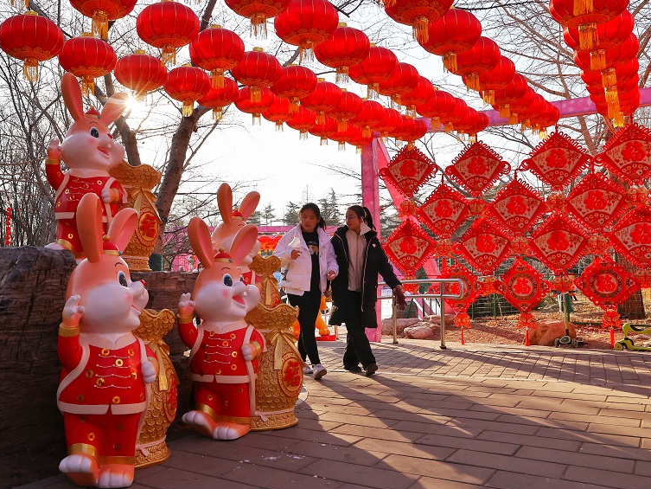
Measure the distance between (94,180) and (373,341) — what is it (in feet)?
21.1

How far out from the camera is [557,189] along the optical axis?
9.37 m

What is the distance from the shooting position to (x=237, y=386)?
3.64 m

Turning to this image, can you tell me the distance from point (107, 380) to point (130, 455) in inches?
16.4

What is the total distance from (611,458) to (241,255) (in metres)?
2.57

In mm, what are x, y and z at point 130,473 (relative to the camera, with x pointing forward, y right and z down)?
(2797, -993, 1169)

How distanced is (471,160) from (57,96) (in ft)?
27.5

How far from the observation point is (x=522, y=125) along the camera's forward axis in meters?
9.08

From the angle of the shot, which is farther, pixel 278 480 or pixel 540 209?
pixel 540 209

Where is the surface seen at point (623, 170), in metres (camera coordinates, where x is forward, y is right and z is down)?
(8.79, 4.62, -1.15)

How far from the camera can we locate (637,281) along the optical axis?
345 inches

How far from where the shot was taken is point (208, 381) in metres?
3.62

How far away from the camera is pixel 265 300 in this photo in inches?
170

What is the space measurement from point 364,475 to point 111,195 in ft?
8.81

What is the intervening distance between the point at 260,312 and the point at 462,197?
664 centimetres

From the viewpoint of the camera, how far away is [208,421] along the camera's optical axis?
3590 mm

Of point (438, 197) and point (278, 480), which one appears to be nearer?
point (278, 480)

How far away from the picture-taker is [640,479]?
2846 millimetres

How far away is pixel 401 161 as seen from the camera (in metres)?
9.73

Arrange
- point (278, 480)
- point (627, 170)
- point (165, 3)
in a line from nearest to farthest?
point (278, 480) < point (165, 3) < point (627, 170)

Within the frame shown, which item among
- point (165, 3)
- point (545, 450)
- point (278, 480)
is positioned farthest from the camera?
point (165, 3)

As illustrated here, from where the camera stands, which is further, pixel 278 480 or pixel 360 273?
pixel 360 273

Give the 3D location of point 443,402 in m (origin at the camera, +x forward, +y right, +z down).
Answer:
(4.78, 1.01, 1.34)
